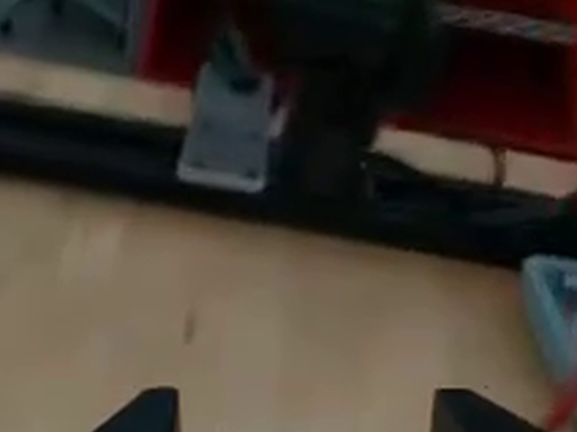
- How much distance separates the camera from the point at (317, 172) in mm?
- 507 mm.
- How much distance separates the camera from the point at (363, 387) in mm?
- 401 mm.
- How much distance separates the camera from the point at (257, 72) in mm?
- 615 mm.
